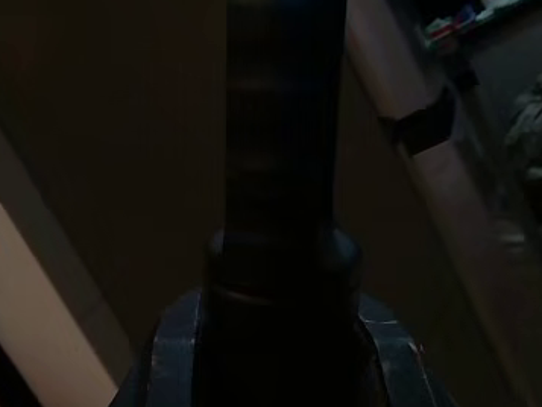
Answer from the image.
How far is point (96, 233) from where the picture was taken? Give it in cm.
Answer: The camera is 83 centimeters from point (96, 233).
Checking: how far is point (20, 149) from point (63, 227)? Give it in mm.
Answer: I get 126 millimeters.
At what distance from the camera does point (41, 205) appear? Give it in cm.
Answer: Roughly 85 centimeters from the viewpoint.
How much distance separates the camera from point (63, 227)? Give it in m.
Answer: Estimated at 0.84 meters.
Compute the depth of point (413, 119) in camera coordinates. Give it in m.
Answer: 0.62 meters, roughly.
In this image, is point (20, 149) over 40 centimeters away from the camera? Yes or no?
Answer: yes
